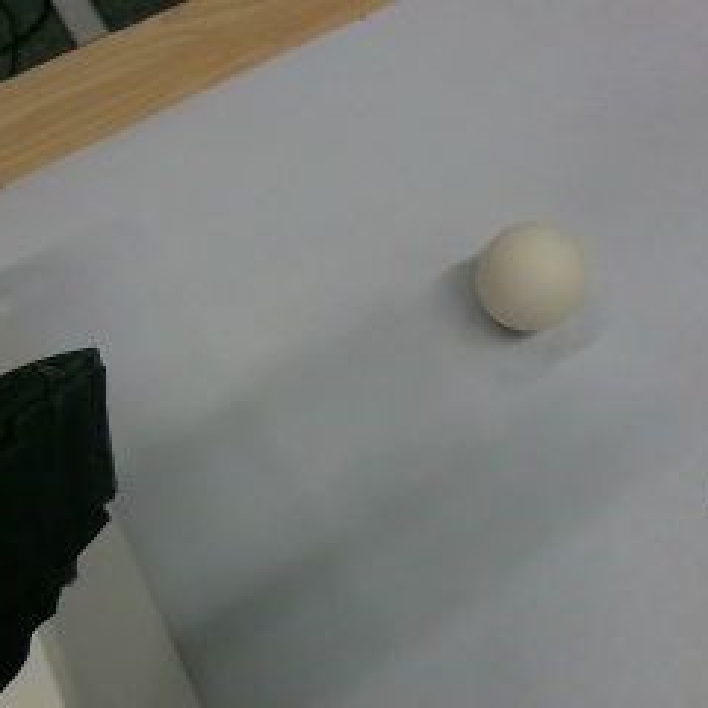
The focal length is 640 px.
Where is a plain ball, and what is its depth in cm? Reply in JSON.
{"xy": [532, 264], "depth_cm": 22.1}
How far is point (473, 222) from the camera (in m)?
0.272
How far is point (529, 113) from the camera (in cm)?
29.7
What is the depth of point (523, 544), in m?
0.215
